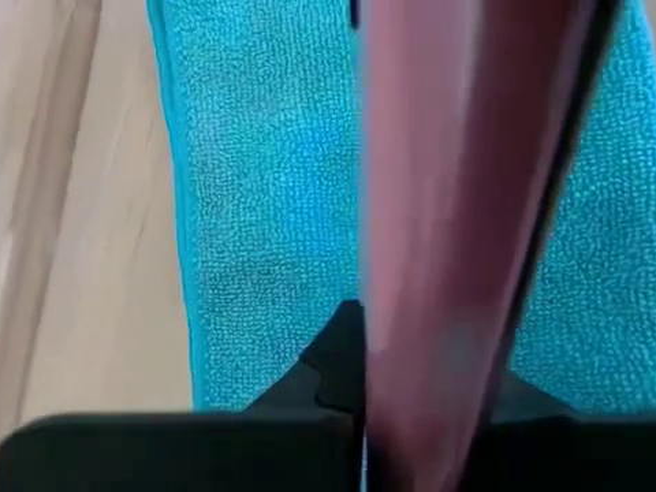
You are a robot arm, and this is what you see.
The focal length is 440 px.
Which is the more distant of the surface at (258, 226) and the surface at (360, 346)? The surface at (258, 226) is deeper.
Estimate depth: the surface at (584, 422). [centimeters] Its depth is about 3.6cm.
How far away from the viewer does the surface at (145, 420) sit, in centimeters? The surface at (145, 420) sits about 3.6cm away.
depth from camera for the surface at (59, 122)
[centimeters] It's roughly 14.8cm from the lens.
